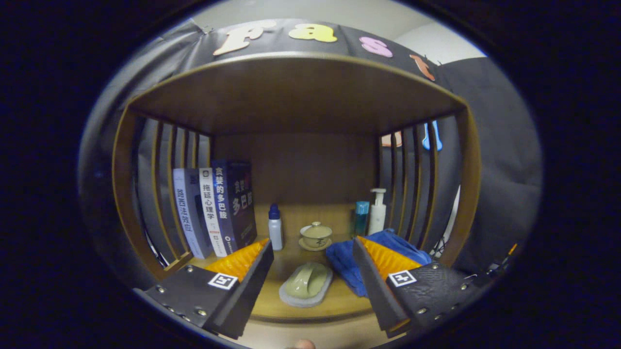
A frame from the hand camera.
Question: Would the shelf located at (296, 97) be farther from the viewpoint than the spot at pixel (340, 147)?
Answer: No

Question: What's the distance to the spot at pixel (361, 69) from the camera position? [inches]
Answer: Approximately 5.3 inches

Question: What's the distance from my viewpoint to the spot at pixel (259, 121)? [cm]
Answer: Approximately 33.0 centimeters

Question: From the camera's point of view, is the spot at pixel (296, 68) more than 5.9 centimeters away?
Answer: Yes

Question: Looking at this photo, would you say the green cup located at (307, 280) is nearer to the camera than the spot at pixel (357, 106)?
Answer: Yes

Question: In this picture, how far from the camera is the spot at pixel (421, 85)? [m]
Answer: Approximately 0.138 meters

